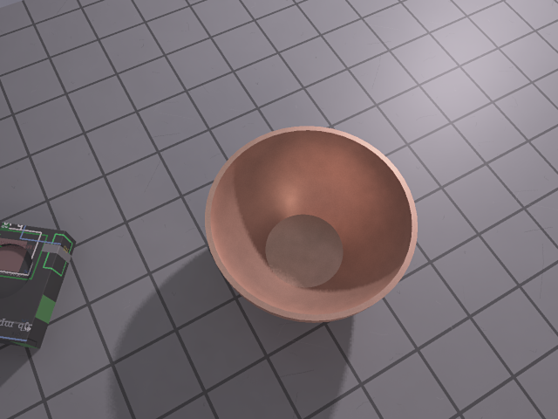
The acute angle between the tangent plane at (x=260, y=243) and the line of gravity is 44 deg.
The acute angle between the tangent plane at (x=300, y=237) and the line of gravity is 90 deg.
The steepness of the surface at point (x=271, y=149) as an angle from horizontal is 77 deg.
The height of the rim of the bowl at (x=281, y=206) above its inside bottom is 6.6 centimetres.
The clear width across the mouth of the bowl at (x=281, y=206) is 13.1 centimetres.
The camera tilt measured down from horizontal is 65 deg.
